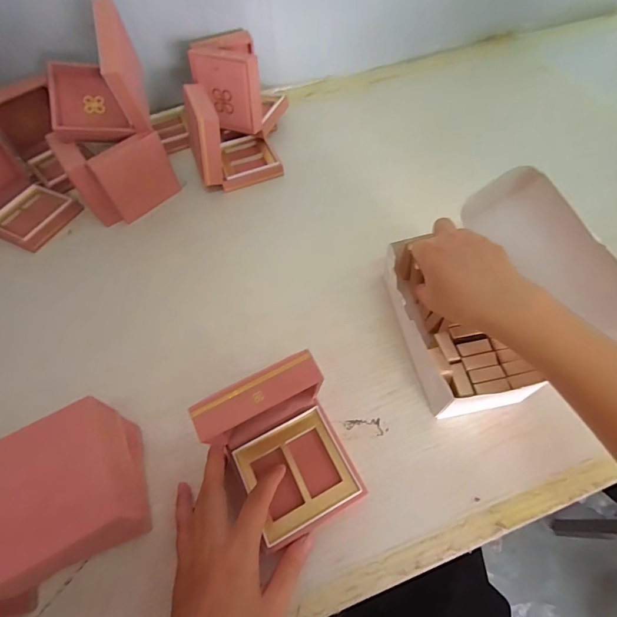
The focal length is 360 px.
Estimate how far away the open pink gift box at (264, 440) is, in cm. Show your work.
Edges: (243, 378), (316, 526)
Actual size: about 12.0 cm
Apparent size = sqrt((316 - 243)^2 + (526 - 378)^2) = 165 px
Depth = focal length * actual size / apparent size = 360 * 12.0 / 165 = 26.2 cm
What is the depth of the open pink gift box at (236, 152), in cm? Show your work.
Edges: (194, 83), (228, 192)
Actual size: about 15.5 cm
Apparent size = sqrt((228 - 194)^2 + (192 - 83)^2) = 114 px
Depth = focal length * actual size / apparent size = 360 * 15.5 / 114 = 48.9 cm
